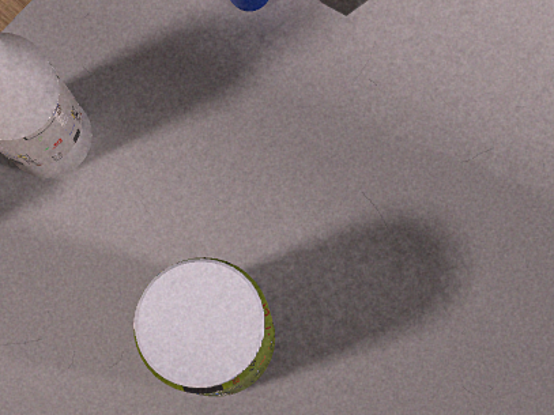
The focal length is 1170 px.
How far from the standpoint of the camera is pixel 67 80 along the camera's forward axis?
84.5cm

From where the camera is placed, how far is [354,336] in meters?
0.809

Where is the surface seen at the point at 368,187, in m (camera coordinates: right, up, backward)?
(0.065, 0.014, -0.827)

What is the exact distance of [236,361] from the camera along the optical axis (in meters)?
0.658

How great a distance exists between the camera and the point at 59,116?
73.6cm

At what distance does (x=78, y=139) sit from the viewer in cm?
79.8

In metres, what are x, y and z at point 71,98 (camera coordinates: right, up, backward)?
(-0.132, 0.070, -0.767)

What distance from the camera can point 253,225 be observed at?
82.4 cm

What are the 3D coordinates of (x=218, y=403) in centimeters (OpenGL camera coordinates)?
(-3.9, -13.3, -80.3)

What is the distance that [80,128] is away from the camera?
0.796 metres

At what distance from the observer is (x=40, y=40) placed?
850mm

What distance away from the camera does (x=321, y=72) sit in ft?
2.763
